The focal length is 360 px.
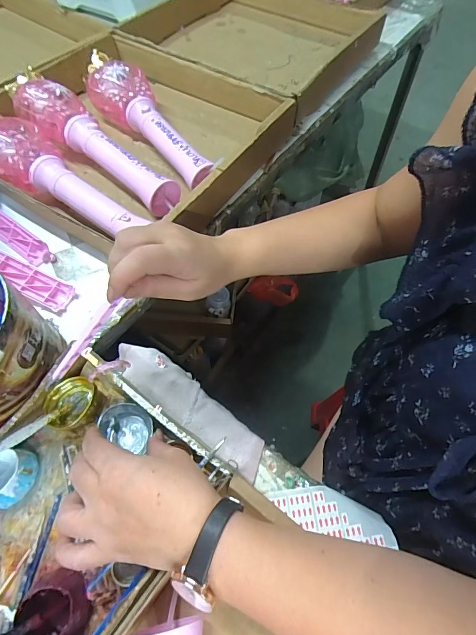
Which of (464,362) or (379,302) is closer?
(464,362)

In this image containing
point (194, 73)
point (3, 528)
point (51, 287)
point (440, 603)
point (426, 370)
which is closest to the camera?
point (440, 603)

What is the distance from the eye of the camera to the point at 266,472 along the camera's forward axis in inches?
13.45

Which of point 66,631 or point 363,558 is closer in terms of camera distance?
point 363,558

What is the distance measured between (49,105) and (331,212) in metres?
0.42

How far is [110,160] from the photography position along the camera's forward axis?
485 millimetres

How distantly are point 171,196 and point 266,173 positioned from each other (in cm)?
15.0

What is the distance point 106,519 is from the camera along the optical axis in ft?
0.84

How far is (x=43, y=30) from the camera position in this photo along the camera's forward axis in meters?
0.73

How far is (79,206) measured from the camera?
1.474ft

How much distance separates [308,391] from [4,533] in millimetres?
898

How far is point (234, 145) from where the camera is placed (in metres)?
0.56

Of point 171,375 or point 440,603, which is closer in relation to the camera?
point 440,603

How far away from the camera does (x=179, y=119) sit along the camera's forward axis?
1.958 ft

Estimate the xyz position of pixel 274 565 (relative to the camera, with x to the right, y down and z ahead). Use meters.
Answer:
(0.022, 0.148, 0.218)

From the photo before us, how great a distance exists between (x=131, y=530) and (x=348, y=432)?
0.31 metres

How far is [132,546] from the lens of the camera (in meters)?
0.25

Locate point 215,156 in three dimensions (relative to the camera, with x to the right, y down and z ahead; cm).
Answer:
(-3.3, -24.9, 56.1)

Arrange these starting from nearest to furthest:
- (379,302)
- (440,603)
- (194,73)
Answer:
(440,603) → (194,73) → (379,302)

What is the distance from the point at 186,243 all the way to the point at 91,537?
0.22m

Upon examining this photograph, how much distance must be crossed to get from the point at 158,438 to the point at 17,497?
12.2 centimetres

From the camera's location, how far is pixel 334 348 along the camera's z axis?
1.18m

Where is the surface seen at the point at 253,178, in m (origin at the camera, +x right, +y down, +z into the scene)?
(0.025, -0.205, 0.531)
